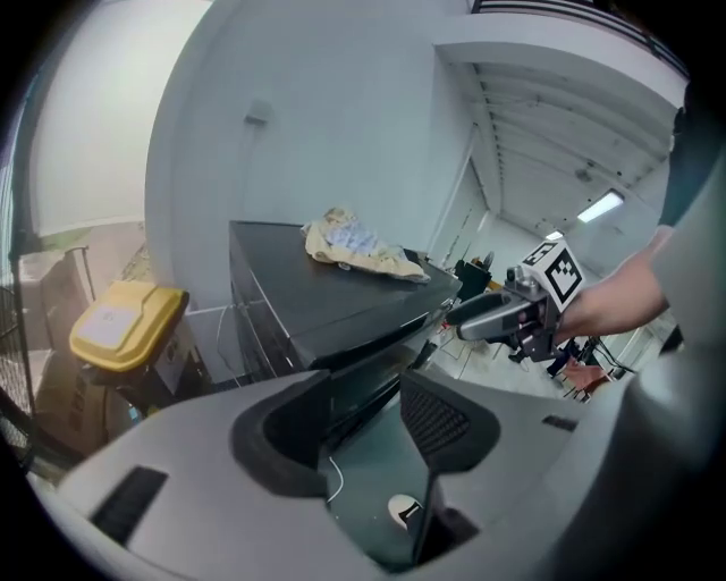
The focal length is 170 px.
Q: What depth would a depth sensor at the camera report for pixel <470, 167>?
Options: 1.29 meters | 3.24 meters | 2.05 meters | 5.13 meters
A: 2.05 meters
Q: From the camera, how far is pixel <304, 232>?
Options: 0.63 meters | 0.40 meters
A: 0.40 meters
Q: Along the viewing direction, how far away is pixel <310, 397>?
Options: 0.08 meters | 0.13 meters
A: 0.08 meters
